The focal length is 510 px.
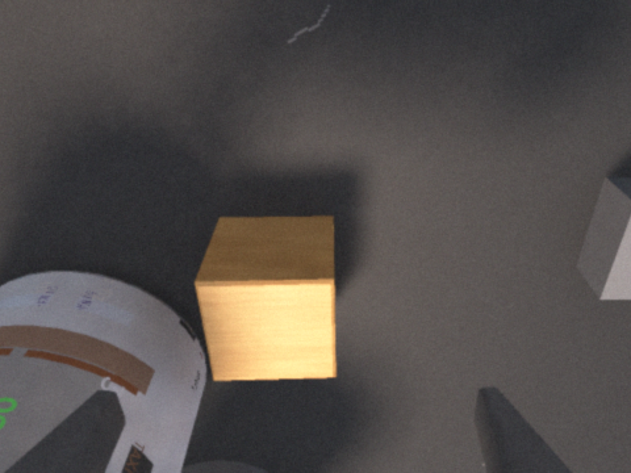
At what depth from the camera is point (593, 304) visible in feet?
0.537

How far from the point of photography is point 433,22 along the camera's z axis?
0.395ft

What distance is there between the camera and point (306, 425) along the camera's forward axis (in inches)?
7.75

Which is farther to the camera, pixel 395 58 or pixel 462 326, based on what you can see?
pixel 462 326

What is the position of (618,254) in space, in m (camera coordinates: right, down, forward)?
(0.084, 0.005, 0.133)

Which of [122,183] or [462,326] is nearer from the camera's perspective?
[122,183]

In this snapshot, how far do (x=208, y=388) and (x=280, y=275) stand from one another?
0.275 ft

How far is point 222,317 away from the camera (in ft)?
0.416

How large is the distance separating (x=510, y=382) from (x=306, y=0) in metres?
0.148

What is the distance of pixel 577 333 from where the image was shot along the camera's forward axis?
0.559 ft

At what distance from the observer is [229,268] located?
12.7 cm

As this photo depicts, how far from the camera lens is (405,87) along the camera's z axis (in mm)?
129

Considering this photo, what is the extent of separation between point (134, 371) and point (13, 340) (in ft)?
0.095

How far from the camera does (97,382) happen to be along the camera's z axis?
5.03 inches

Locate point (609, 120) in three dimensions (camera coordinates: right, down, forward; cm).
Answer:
(8.0, -3.2, 13.1)

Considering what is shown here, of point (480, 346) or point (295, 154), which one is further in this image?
point (480, 346)

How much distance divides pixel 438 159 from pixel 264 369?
74 mm
